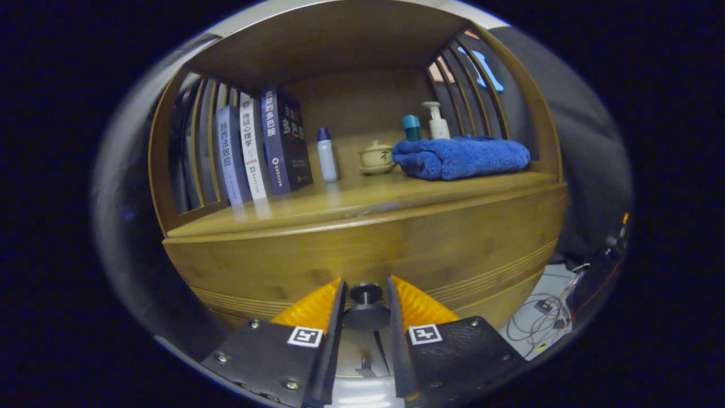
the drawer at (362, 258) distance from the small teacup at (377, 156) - 28.2cm
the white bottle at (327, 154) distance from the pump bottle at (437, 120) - 27.1cm
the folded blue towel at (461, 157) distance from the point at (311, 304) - 20.5cm
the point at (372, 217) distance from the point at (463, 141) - 15.5cm
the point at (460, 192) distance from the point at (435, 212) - 3.3cm
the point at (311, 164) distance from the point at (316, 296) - 41.6cm
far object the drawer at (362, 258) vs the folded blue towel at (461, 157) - The folded blue towel
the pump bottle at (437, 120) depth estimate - 36.1cm
